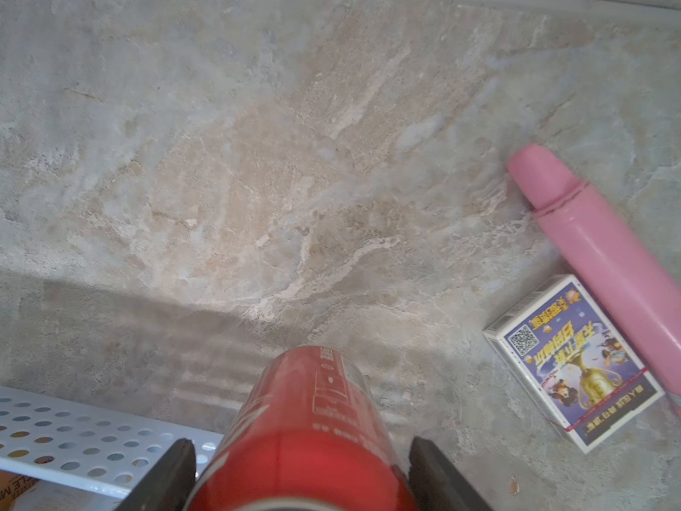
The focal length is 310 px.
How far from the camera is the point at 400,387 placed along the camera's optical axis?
221 millimetres

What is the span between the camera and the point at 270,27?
0.23 meters

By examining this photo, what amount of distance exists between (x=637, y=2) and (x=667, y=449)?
0.920 ft

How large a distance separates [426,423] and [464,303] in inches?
3.25

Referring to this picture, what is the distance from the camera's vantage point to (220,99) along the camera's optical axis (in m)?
0.23

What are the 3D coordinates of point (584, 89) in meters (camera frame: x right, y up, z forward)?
(0.164, 0.105, 0.244)

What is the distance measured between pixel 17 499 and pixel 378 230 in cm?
28.4

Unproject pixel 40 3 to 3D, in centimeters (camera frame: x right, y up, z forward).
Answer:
(-23.3, 18.3, 22.4)

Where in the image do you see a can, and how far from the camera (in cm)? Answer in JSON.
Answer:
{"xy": [302, 414], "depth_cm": 8.1}

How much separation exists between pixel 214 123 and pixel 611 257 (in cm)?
27.1

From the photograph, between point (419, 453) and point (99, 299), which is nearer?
point (419, 453)

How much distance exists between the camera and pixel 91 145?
0.22 metres

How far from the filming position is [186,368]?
0.21 meters

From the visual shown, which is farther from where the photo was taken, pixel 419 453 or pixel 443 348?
pixel 443 348

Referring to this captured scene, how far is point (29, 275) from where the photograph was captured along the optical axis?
20.9 centimetres

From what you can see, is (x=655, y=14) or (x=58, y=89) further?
(x=655, y=14)

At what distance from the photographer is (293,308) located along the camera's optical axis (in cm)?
22.1

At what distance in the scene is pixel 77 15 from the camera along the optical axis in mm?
225
